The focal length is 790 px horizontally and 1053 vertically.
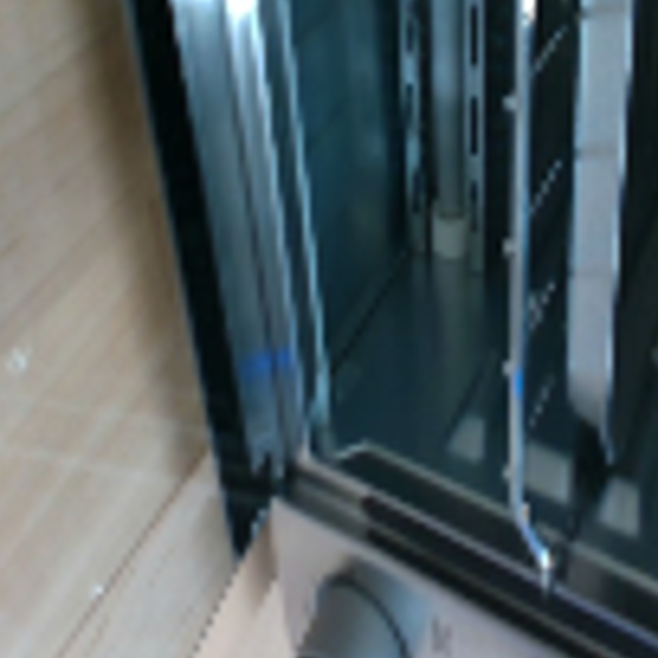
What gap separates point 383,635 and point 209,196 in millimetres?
113

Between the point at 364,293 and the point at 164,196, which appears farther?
the point at 364,293

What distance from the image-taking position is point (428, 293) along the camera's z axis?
11.46 inches

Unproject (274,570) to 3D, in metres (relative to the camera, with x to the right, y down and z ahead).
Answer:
(-0.021, 0.071, 0.312)

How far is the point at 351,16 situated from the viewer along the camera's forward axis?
25.5cm

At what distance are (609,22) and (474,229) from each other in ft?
0.43

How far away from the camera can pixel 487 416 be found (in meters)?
0.25

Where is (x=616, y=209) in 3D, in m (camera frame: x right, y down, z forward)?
(0.066, -0.021, 0.182)

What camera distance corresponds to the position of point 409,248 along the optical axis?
30.8cm

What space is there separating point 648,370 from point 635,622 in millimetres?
70

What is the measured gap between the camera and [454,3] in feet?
0.88

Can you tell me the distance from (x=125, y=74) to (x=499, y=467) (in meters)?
0.13

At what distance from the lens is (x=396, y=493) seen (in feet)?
0.78

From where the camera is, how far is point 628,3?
16.2cm

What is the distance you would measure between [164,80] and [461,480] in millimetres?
119

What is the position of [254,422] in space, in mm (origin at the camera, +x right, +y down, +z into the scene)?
(-22, 21, 240)

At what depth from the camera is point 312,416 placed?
25.4cm

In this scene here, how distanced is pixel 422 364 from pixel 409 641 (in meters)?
0.07

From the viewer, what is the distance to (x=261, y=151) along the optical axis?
0.685 feet
